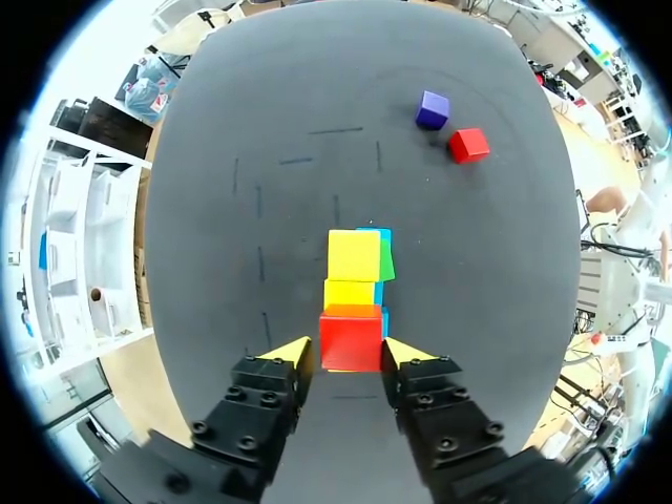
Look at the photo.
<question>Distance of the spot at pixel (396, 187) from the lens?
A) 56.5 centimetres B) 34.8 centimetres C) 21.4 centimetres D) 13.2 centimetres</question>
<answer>C</answer>
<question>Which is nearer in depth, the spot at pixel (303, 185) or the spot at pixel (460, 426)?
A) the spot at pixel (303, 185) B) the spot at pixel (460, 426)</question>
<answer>B</answer>
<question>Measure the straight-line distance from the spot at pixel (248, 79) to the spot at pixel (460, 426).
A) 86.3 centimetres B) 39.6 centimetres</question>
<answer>B</answer>
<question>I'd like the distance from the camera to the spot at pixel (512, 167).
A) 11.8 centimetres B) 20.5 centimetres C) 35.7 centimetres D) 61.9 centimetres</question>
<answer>B</answer>
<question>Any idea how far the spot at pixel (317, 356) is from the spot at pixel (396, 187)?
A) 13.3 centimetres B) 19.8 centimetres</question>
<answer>B</answer>
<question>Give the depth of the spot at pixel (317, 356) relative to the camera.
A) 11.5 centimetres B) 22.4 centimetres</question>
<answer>B</answer>
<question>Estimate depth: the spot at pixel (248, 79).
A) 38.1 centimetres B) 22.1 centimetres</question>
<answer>B</answer>
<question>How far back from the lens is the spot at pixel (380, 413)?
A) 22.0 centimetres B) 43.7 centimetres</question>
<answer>A</answer>
